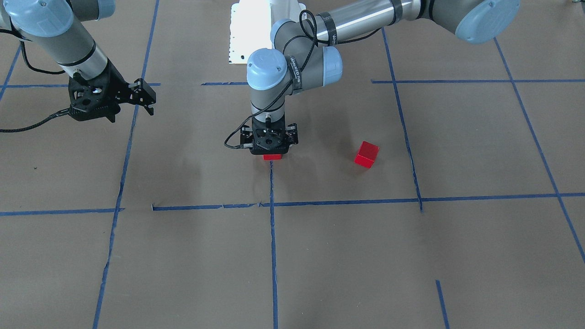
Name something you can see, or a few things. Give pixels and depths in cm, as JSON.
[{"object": "red block tilted", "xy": [366, 156], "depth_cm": 84.9}]
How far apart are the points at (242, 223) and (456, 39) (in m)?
0.97
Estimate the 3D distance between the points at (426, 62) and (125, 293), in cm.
110.7
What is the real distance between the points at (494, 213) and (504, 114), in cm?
33.8
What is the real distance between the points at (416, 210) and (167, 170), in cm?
68.2
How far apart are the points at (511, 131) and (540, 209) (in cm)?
24.8
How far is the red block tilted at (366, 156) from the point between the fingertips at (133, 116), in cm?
59.4
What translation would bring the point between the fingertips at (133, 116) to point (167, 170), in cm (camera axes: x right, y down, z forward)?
4.0, 13.1, 10.6
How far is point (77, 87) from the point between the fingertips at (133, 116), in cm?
17.5
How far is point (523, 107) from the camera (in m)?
1.01
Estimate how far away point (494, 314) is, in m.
0.75
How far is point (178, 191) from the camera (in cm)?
84.2
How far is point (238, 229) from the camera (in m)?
0.81
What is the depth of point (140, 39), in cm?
104.4
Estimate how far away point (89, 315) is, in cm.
71.0
